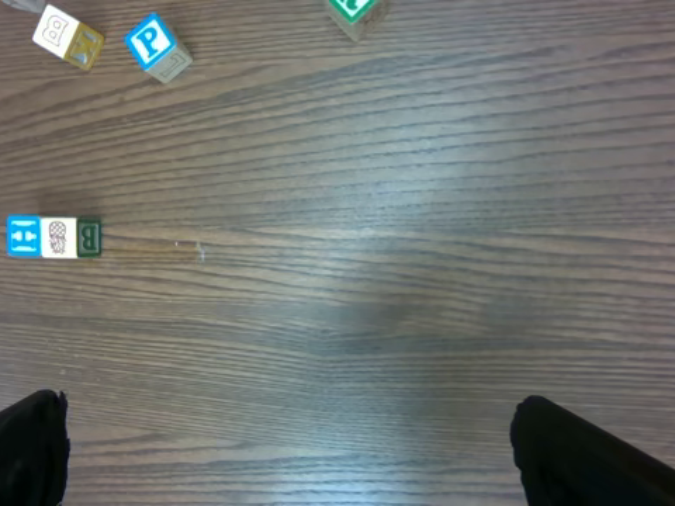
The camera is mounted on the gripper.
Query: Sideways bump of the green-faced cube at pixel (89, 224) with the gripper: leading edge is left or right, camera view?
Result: left
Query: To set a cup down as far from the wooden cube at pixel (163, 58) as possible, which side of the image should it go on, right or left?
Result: right
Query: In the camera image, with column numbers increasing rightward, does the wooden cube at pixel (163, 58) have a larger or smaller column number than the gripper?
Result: smaller
